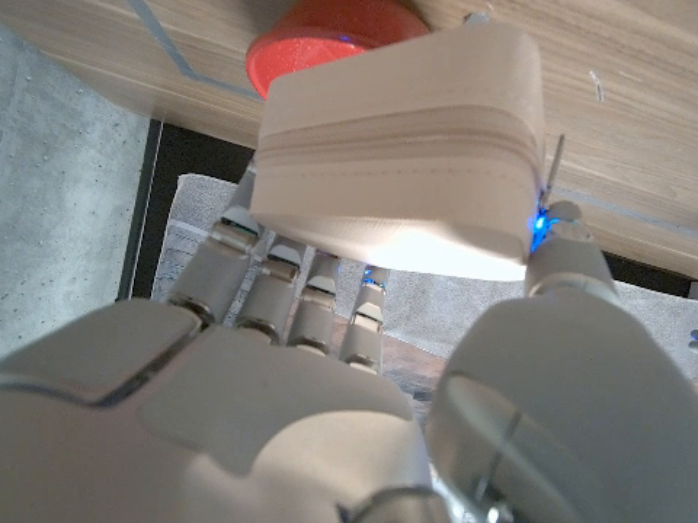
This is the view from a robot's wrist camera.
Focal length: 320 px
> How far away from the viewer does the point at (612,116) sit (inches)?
10.1
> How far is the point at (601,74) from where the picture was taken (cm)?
21.7
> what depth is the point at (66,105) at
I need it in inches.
21.1
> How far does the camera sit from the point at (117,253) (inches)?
29.3
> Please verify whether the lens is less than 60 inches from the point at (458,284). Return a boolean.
true
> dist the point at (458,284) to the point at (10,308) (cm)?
74.3
